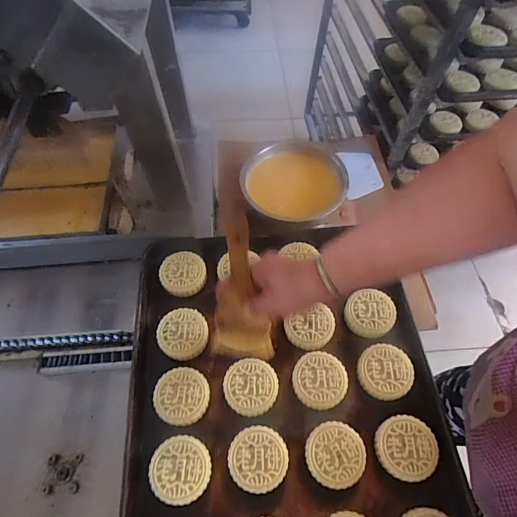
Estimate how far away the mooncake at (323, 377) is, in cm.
50.2
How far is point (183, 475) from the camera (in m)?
0.437
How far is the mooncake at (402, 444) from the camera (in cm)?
45.7
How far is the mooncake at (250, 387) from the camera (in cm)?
49.9
